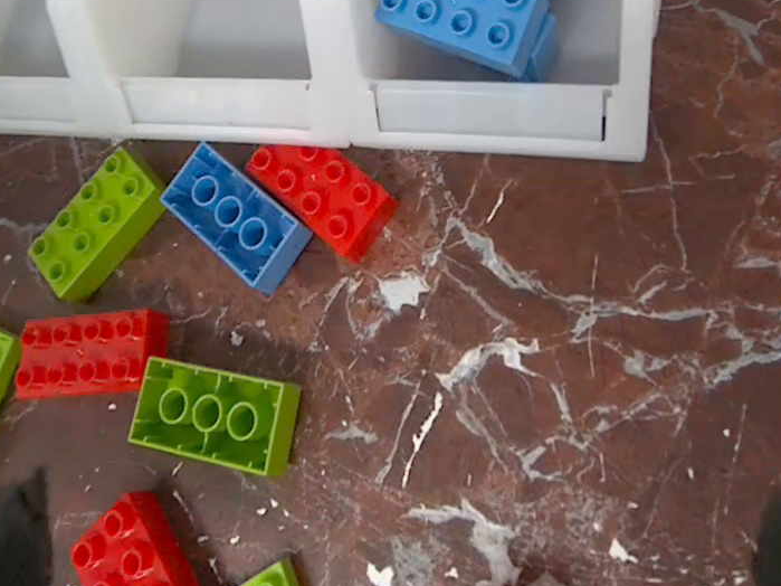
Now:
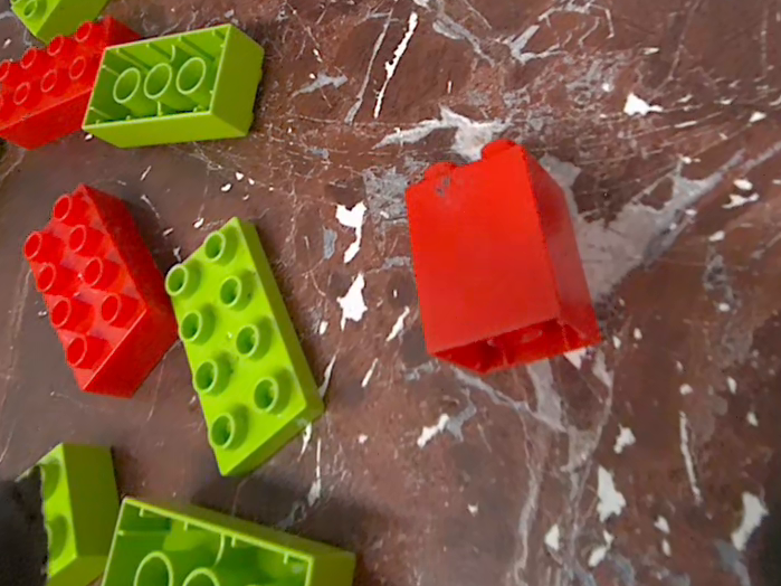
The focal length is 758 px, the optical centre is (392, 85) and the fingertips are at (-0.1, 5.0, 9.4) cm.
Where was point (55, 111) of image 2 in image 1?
[89, 393]
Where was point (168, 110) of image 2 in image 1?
[219, 452]
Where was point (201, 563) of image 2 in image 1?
out of view
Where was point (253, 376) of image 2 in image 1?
out of view
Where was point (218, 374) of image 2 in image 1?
out of view
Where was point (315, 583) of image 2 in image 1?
out of view
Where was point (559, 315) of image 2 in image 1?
out of view
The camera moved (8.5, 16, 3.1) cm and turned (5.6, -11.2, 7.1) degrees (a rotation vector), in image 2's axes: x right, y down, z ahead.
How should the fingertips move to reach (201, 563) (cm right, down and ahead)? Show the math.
Match in image 1: out of view, so can't triangulate
Estimated depth ~ 19.3 cm
Right of the camera ~ -4.8 cm
Down from the camera ~ 11.4 cm
Offset = (right, down, depth) - fingertips = (-4.8, 11.4, 19.3) - (-0.1, 5.0, 9.4) = (-4.7, 6.4, 9.9) cm
Between the fingers? no
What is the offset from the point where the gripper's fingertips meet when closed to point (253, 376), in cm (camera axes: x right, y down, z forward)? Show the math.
Match in image 1: out of view, so can't triangulate
Estimated depth ~ 21.3 cm
Right of the camera ~ -3.9 cm
Down from the camera ~ 7.6 cm
Offset = (right, down, depth) - fingertips = (-3.9, 7.6, 21.3) - (-0.1, 5.0, 9.4) = (-3.8, 2.6, 11.9) cm
Between the fingers? no
